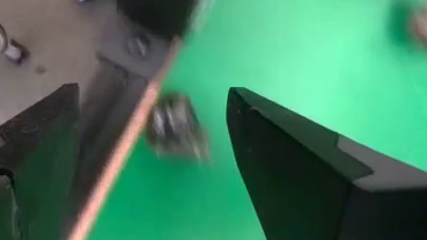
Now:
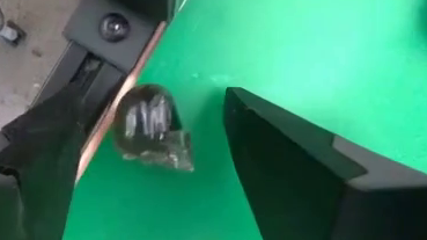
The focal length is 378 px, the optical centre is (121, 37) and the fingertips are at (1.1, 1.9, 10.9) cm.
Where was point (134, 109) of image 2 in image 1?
[161, 113]
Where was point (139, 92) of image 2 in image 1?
[163, 98]
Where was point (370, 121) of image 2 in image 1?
[357, 117]
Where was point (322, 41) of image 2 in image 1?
[311, 50]
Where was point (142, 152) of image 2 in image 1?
[169, 147]
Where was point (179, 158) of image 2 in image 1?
[201, 151]
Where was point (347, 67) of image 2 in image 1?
[334, 72]
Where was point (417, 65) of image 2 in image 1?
[392, 70]
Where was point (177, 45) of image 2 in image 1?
[191, 58]
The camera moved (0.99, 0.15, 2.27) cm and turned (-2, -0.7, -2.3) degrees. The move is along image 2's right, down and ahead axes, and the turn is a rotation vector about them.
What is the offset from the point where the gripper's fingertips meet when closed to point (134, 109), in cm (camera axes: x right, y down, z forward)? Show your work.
Same point in image 1: (161, 113)
Lens distortion: small
Corrected for the turn = (161, 113) rotated by (2, 0.7, 2.3) degrees = (163, 101)
Shift in x = 163 - 134 = 29 px
Pixels from centre = 163 - 121 = 42 px
Depth = (focal length * move right - pixels from centre * move ahead) / shift = (378 * 0.99 - 42 * 2.27) / 29 = (374.22 - 95.34) / 29 = 278.88 / 29 = 9.6 cm
Right of the camera = (x - centre x) * depth / focal length = (134 - 121) * 9.6 / 378 = 0.3 cm
Down from the camera = (y - centre y) * depth / focal length = (109 - 37) * 9.6 / 378 = 1.8 cm
From the fingertips = (right, down, depth) - fingertips = (0.3, 1.8, 9.6) - (1.1, 1.9, 10.9) = (-0.8, -0.1, -1.3) cm
If I closed now, would that point be between the fingertips? yes
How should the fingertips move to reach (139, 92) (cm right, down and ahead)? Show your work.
Same point in image 1: (163, 98)
Lens distortion: small
Corrected for the turn = (163, 98) rotated by (2, 0.7, 2.3) degrees = (165, 86)
Shift in x = 165 - 139 = 26 px
Pixels from centre = 165 - 121 = 44 px
Depth = (focal length * move right - pixels from centre * move ahead) / shift = (378 * 0.99 - 44 * 2.27) / 26 = (374.22 - 99.88) / 26 = 274.34 / 26 = 10.6 cm
Right of the camera = (x - centre x) * depth / focal length = (139 - 121) * 10.6 / 378 = 0.5 cm
Down from the camera = (y - centre y) * depth / focal length = (92 - 37) * 10.6 / 378 = 1.5 cm
From the fingertips = (right, down, depth) - fingertips = (0.5, 1.5, 10.6) - (1.1, 1.9, 10.9) = (-0.6, -0.4, -0.3) cm
If I closed now, would that point be between the fingertips? yes
